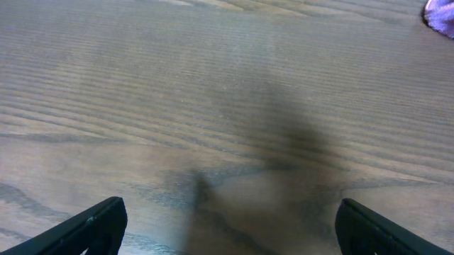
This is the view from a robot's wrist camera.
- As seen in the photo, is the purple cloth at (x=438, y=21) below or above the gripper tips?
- In the photo, the purple cloth at (x=438, y=21) is above the gripper tips.
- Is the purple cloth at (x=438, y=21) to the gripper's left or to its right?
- Right, no doubt.
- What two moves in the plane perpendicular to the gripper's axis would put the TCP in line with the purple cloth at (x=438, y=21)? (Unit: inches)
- It's 9 in right and 3 in up.
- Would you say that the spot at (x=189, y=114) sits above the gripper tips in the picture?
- Yes.
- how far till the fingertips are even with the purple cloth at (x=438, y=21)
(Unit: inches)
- Roughly 8 in ahead of the tips.
